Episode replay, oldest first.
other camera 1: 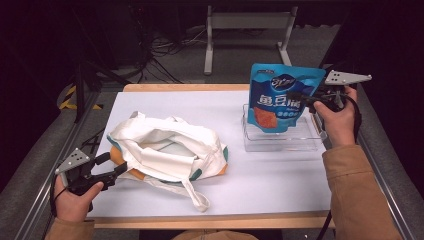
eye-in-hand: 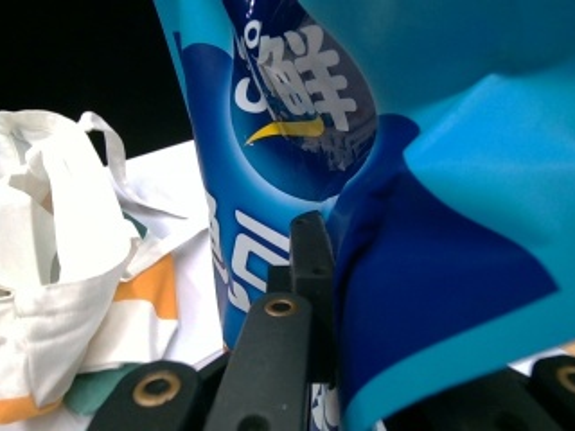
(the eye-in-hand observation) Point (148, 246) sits 0.427 m from the camera.
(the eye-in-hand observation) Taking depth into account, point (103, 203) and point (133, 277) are 0.073 m apart.
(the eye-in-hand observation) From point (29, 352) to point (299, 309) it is 0.275 m.
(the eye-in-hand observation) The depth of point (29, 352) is 0.267 m.
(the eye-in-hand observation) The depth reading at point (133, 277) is 0.367 m.
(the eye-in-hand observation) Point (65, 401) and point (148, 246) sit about 0.164 m from each other.
